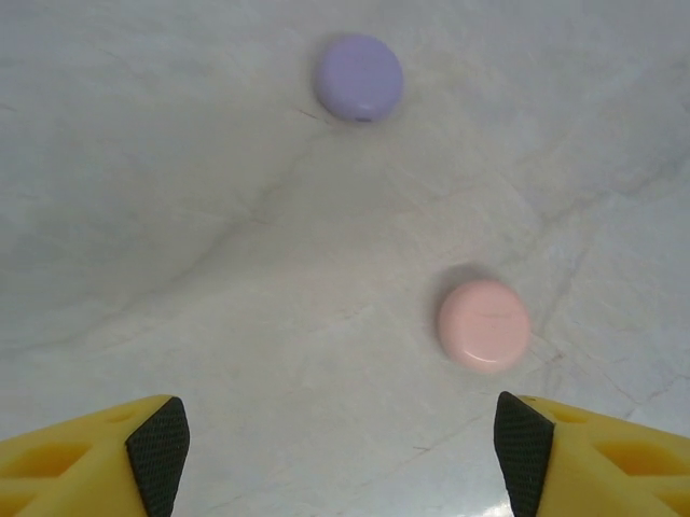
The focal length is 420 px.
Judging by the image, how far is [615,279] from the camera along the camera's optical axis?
260 mm

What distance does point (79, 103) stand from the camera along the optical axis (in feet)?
0.71

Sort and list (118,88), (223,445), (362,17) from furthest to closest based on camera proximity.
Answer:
(362,17) > (118,88) > (223,445)

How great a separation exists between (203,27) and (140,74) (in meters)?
0.04

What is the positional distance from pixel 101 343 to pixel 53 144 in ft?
0.34

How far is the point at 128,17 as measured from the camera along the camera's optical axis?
0.23 m

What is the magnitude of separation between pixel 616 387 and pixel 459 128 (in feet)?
0.59

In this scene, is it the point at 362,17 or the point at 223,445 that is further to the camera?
the point at 362,17

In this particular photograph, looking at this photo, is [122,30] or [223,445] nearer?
[223,445]

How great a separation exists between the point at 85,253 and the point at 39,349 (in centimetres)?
4.8

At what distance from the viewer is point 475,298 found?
0.22m

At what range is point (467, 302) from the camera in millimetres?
222

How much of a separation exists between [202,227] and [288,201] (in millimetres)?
47

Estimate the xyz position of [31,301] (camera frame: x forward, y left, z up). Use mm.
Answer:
(197, 144, -19)

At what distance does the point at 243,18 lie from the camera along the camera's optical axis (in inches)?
9.55

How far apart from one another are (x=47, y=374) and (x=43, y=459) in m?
0.15

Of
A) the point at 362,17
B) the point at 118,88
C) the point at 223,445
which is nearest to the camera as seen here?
the point at 223,445

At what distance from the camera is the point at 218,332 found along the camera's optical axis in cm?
21.0

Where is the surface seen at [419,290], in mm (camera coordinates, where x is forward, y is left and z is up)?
(234, -45, -17)

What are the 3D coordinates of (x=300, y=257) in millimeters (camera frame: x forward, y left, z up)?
(225, 20, 1)

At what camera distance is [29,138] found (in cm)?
20.9

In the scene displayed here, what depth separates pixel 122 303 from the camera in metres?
0.20
